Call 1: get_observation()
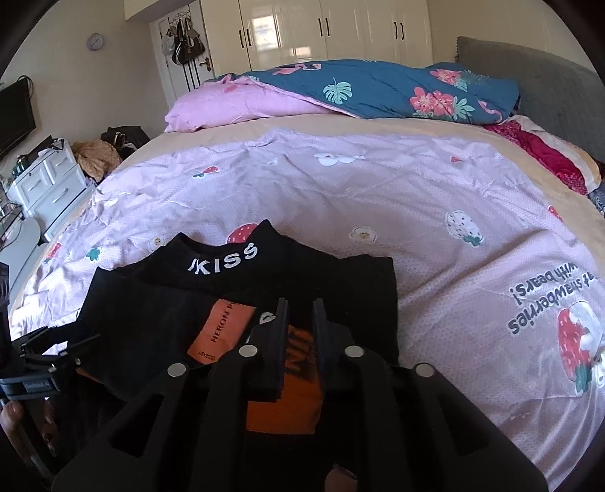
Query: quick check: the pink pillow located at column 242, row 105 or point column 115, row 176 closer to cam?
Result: Of the pink pillow located at column 242, row 105 and point column 115, row 176, the lower depth value goes to point column 115, row 176.
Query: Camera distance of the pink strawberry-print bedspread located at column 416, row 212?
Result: The distance between the lens and the pink strawberry-print bedspread located at column 416, row 212 is 0.30 meters.
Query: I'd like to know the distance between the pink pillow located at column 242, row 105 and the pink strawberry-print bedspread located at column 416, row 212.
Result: The 3D distance between the pink pillow located at column 242, row 105 and the pink strawberry-print bedspread located at column 416, row 212 comes to 0.93 meters.
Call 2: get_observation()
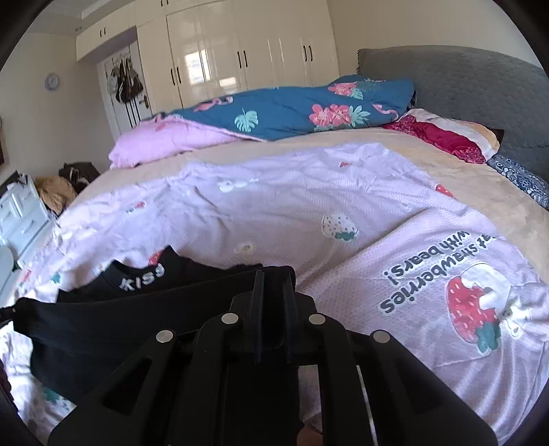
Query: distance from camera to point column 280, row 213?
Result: Point column 280, row 213 sits 0.37 meters from the camera.
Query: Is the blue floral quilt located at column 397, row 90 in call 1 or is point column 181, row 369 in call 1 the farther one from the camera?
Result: Ranking the blue floral quilt located at column 397, row 90 in call 1 and point column 181, row 369 in call 1 by depth, the farther comes out as the blue floral quilt located at column 397, row 90 in call 1.
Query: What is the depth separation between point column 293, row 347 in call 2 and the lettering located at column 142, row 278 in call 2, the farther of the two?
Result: The additional distance from the camera to the lettering located at column 142, row 278 in call 2, beyond point column 293, row 347 in call 2, is 0.21 meters.
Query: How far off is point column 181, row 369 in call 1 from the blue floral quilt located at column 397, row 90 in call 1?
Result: The real-world distance between the blue floral quilt located at column 397, row 90 in call 1 and point column 181, row 369 in call 1 is approximately 0.95 meters.
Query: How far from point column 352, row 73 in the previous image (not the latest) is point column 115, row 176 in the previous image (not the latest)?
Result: Straight-line distance, point column 115, row 176 in the previous image (not the latest) to point column 352, row 73 in the previous image (not the latest): 0.91 meters.
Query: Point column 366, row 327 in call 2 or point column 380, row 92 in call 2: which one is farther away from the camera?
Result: Of the pair point column 366, row 327 in call 2 and point column 380, row 92 in call 2, the one farther out is point column 380, row 92 in call 2.
